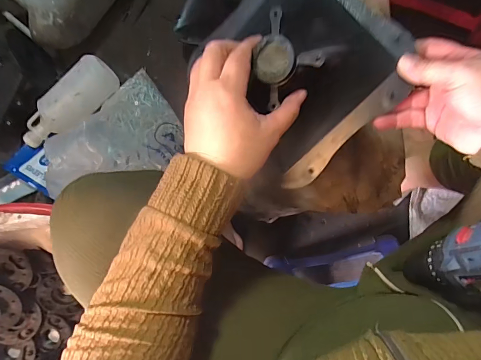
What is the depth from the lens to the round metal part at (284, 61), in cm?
28.8
